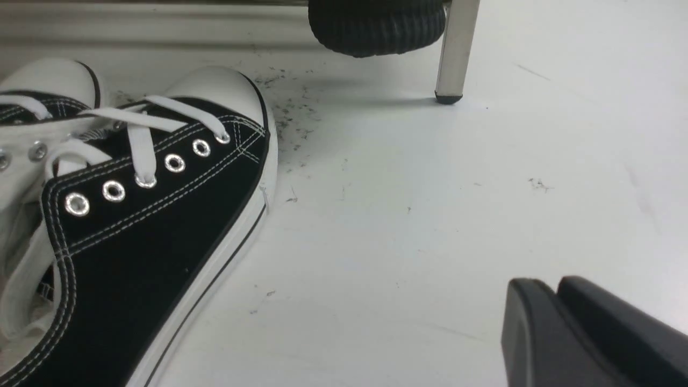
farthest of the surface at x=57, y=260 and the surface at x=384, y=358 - the surface at x=384, y=358
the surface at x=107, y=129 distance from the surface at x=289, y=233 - 10.9 centimeters
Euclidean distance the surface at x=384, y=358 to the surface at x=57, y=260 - 14.3 centimeters
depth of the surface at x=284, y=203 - 30.2 centimeters
